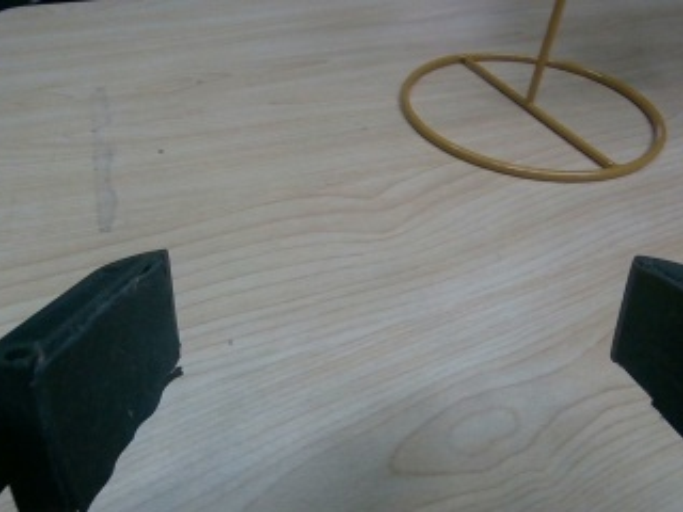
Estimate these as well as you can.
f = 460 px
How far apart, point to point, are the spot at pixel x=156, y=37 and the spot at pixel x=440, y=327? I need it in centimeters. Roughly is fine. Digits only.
34
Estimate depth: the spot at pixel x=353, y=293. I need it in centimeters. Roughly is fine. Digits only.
18
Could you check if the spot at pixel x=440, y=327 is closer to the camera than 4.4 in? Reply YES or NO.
NO
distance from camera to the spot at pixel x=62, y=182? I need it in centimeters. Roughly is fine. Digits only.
24
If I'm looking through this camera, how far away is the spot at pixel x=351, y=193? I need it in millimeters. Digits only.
232
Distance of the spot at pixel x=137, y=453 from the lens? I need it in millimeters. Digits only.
139
